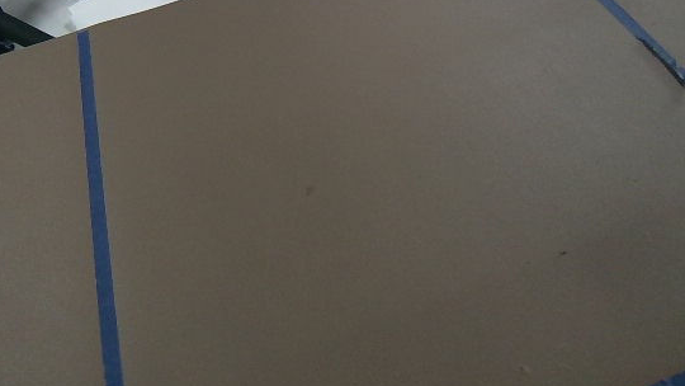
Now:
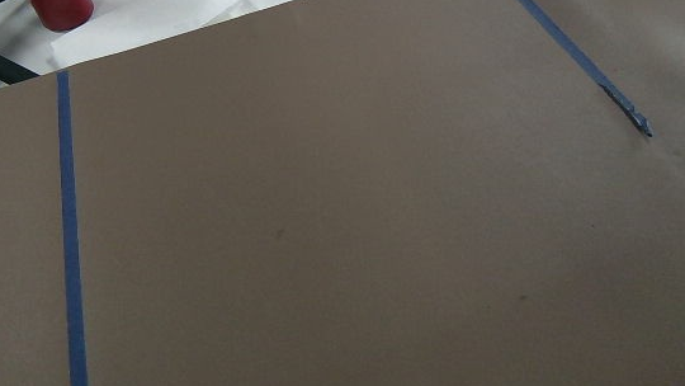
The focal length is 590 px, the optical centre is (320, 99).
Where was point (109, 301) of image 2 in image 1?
[137, 258]
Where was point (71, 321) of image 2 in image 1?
[100, 278]
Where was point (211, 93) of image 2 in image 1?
[234, 51]
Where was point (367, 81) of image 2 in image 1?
[395, 38]
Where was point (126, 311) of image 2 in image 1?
[155, 268]
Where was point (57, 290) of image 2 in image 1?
[84, 247]
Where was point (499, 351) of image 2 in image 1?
[539, 306]
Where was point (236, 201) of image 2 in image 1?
[264, 158]
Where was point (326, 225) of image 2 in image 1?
[357, 181]
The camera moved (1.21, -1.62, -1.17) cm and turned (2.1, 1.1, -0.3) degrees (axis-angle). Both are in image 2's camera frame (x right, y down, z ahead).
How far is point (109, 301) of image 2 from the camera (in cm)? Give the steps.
Same point in image 1: (137, 258)
Lens distortion: small
Corrected for the turn = (137, 258) rotated by (-2.1, -1.1, 0.3) degrees = (122, 281)
Parallax in y = 281 − 301 = -20 px
Pixels from centre = 281 − 99 = 182 px
Depth = (focal length × move down − pixels from centre × move ahead) / parallax = (590 × (-1.62) − 182 × (-1.17)) / (-20) = (-955.8 − (-212.94)) / (-20) = -742.86 / (-20) = 37.1 cm
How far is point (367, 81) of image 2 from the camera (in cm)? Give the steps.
Same point in image 1: (395, 38)
Lens distortion: small
Corrected for the turn = (395, 38) rotated by (-2.1, -1.1, 0.3) degrees = (384, 60)
Parallax in y = 60 − 81 = -21 px
Pixels from centre = 60 − 99 = -39 px
Depth = (focal length × move down − pixels from centre × move ahead) / parallax = (590 × (-1.62) − (-39) × (-1.17)) / (-21) = (-955.8 − 45.63) / (-21) = -1001.43 / (-21) = 47.7 cm
